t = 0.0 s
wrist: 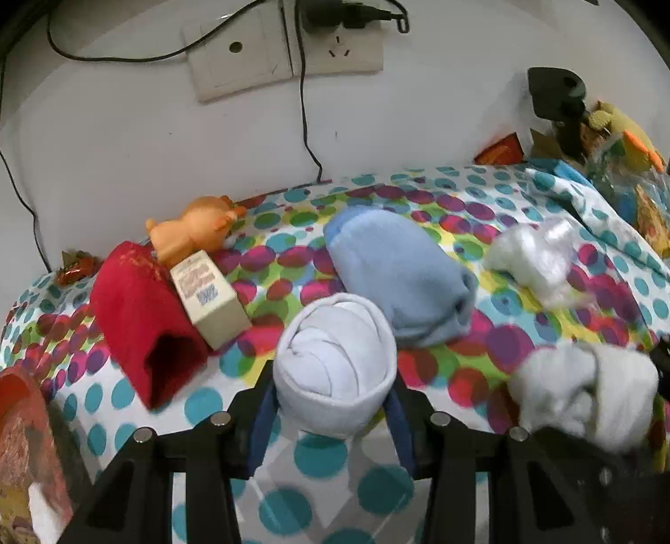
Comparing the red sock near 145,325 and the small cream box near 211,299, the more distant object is the small cream box.
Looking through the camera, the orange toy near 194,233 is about 18.0 centimetres away.
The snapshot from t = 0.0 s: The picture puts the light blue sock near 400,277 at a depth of 12.4 centimetres.
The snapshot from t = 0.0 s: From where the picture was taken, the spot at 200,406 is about 12.1 centimetres away.
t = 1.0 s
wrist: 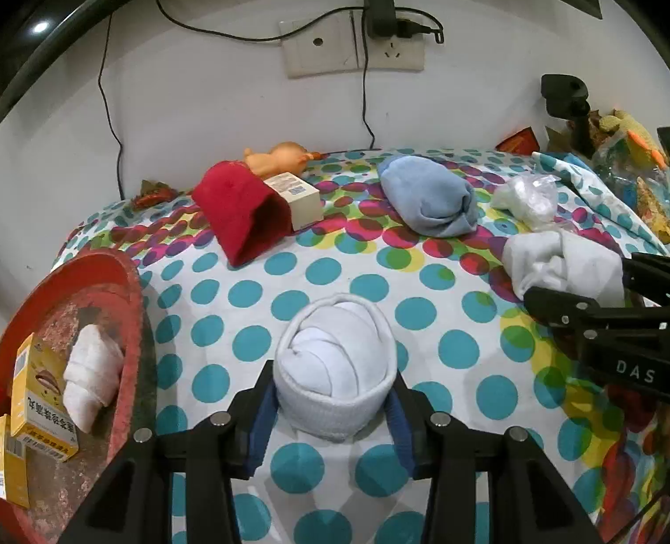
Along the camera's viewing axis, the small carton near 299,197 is 20.4 centimetres out.
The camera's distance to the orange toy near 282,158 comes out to 25.8 centimetres.
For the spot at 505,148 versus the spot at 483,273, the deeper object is the spot at 505,148.
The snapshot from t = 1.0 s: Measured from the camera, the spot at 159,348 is 15.1 centimetres away.
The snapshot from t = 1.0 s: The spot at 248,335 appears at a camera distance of 15.3 centimetres.
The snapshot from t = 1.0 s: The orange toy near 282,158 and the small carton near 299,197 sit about 8.5 centimetres from each other.
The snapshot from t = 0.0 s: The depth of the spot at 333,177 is 27.8 centimetres.
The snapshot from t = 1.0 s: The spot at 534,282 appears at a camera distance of 13.4 centimetres.
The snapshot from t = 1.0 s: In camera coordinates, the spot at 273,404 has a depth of 9.4 centimetres.
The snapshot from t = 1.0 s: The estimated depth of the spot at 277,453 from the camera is 10.2 centimetres.
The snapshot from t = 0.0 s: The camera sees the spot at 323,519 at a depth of 8.0 centimetres.
